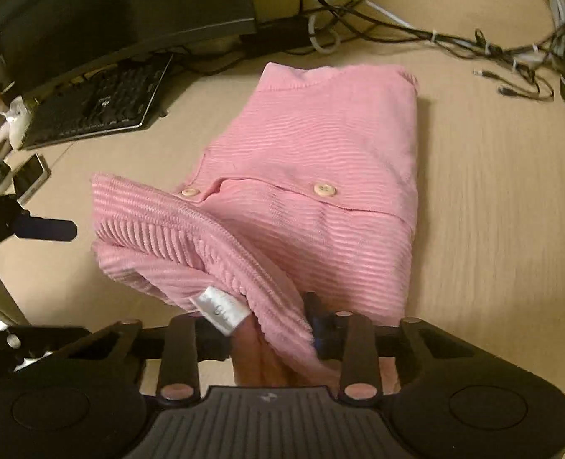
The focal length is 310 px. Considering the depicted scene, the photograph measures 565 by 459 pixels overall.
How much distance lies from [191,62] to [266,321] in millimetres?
487

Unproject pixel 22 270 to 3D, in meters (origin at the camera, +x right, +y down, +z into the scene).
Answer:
(-0.285, 0.043, 0.250)

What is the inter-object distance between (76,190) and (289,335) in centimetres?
33.9

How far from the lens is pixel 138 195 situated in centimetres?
12.0

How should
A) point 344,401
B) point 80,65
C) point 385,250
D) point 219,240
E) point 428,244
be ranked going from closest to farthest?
1. point 344,401
2. point 219,240
3. point 385,250
4. point 428,244
5. point 80,65

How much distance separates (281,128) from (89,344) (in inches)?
8.29

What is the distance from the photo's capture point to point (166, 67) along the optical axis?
0.381 metres

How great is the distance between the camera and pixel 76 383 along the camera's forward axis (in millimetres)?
48

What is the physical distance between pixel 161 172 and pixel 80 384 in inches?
10.84

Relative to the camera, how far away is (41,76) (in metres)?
0.400

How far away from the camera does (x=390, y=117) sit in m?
0.214

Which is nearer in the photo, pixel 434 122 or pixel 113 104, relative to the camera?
pixel 434 122

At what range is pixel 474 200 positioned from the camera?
0.654ft

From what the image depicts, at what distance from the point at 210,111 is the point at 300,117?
0.520ft

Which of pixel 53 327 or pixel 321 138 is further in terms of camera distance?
pixel 321 138

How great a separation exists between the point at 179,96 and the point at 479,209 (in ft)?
1.312

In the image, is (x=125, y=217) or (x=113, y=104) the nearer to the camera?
(x=125, y=217)

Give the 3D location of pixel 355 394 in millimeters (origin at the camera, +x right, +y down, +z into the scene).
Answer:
(15, 33, 55)

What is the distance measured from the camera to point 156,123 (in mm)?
365

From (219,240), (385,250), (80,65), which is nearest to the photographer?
(219,240)

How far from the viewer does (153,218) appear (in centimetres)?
11.9

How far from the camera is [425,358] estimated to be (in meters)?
0.065

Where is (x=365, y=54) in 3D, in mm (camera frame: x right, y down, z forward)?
(116, -240, 368)
